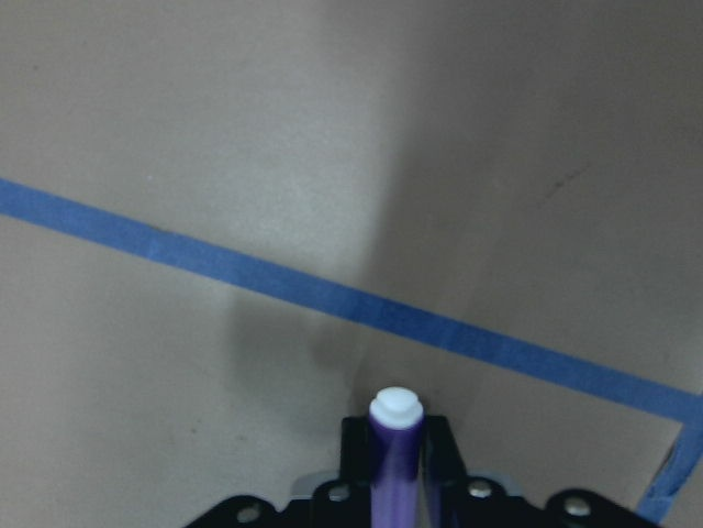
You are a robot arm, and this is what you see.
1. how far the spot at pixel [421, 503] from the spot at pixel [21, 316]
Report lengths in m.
0.136m
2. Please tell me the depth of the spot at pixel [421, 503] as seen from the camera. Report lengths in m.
0.165m
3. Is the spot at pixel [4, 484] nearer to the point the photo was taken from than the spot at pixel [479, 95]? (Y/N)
N
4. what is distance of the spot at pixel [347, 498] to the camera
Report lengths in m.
0.110m
